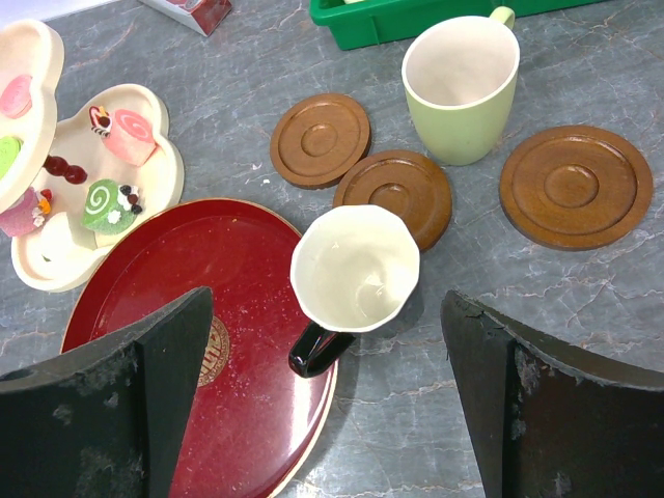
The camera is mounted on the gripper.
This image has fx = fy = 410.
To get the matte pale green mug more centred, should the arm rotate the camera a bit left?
no
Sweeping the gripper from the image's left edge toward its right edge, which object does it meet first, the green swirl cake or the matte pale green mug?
the green swirl cake
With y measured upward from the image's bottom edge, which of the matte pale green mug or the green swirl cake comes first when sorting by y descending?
the matte pale green mug
